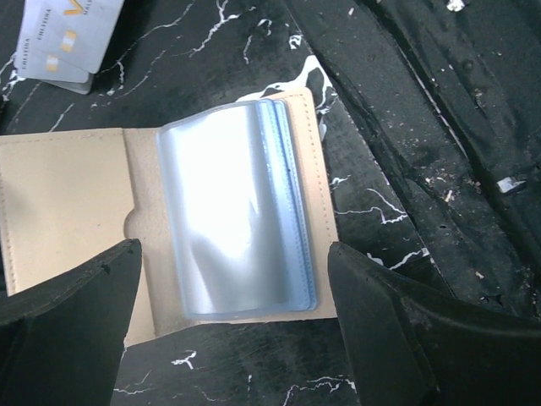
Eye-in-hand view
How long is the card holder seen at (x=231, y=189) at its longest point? Roughly 9.6 centimetres at its longest.
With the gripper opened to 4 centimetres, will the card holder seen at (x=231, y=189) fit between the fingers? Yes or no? no
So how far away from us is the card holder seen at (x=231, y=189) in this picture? It's about 16.5 centimetres away.
